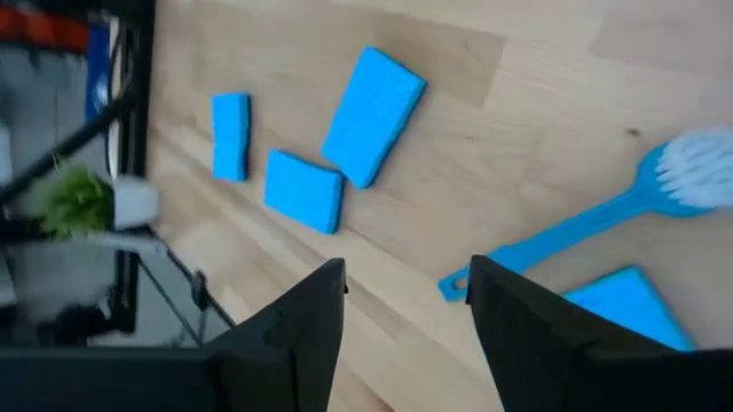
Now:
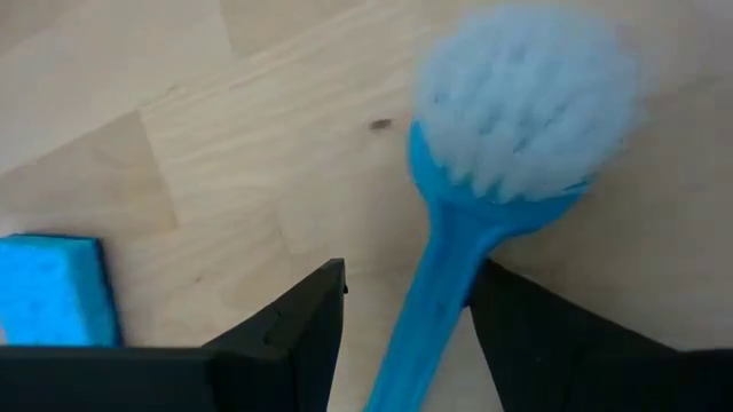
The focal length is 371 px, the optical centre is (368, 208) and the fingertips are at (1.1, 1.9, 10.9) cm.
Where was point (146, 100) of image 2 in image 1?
[517, 36]
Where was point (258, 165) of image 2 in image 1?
[553, 107]
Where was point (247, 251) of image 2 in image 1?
[511, 142]
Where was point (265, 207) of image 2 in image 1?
[539, 128]
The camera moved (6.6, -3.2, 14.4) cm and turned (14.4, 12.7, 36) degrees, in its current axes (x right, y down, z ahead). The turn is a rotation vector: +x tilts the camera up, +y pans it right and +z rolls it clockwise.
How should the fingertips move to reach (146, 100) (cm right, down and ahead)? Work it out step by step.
Match in image 1: (517, 36)
Lens distortion: small
Corrected for the turn = (517, 36) rotated by (-14.4, -12.7, -36) degrees = (338, 115)
Disparity in x = 338 − 146 = 192 px
Pixels from centre = 338 − 368 = -30 px
Depth = (focal length × move right − pixels from centre × move ahead) / disparity = (371 × 6.6 − (-30) × 14.4) / 192 = (2448.6 − (-432)) / 192 = 2880.6 / 192 = 15.0 cm
Right of the camera = (x − centre x) × depth / focal length = (146 − 368) × 15.0 / 371 = -9.0 cm
Down from the camera = (y − centre y) × depth / focal length = (100 − 208) × 15.0 / 371 = -4.4 cm
From the fingertips = (right, down, depth) − fingertips = (-9.0, -4.4, 15.0) − (1.1, 1.9, 10.9) = (-10.1, -6.3, 4.1) cm
Between the fingers? no
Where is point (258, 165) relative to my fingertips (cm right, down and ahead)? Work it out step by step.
Match in image 1: (553, 107)
Lens distortion: small
Corrected for the turn = (553, 107) rotated by (-14.4, -12.7, -36) degrees = (401, 146)
Disparity in x = 401 − 258 = 143 px
Pixels from centre = 401 − 368 = 33 px
Depth = (focal length × move right − pixels from centre × move ahead) / disparity = (371 × 6.6 − 33 × 14.4) / 143 = (2448.6 − 475.2) / 143 = 1973.4 / 143 = 13.8 cm
Right of the camera = (x − centre x) × depth / focal length = (258 − 368) × 13.8 / 371 = -4.1 cm
Down from the camera = (y − centre y) × depth / focal length = (165 − 208) × 13.8 / 371 = -1.6 cm
From the fingertips = (right, down, depth) − fingertips = (-4.1, -1.6, 13.8) − (1.1, 1.9, 10.9) = (-5.2, -3.5, 2.9) cm
Between the fingers? no
